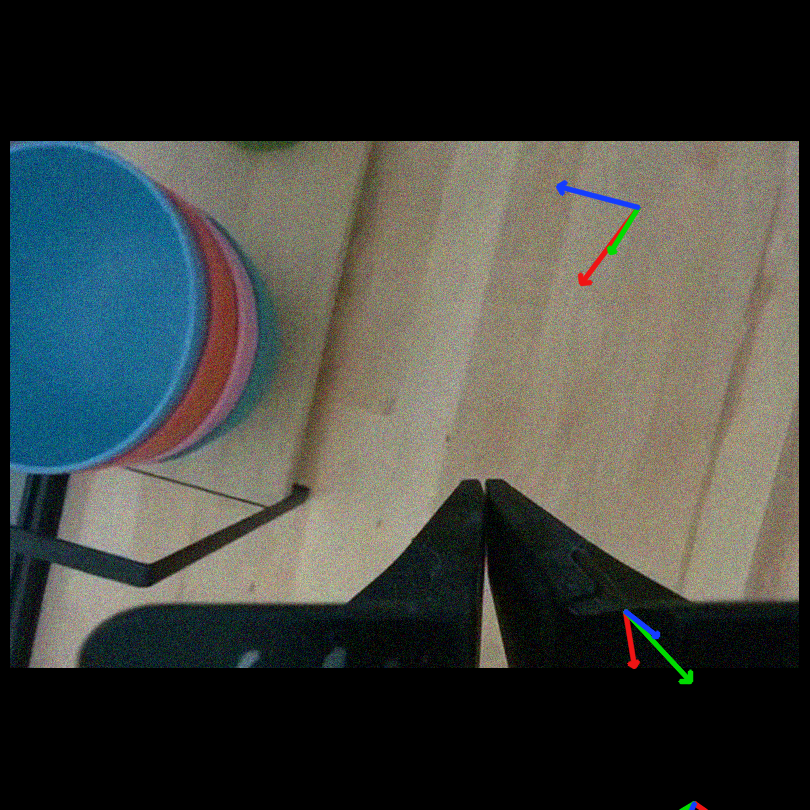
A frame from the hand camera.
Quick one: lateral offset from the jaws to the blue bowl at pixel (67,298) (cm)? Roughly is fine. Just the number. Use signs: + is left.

22

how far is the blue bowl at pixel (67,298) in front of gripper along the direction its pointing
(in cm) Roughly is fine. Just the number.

17

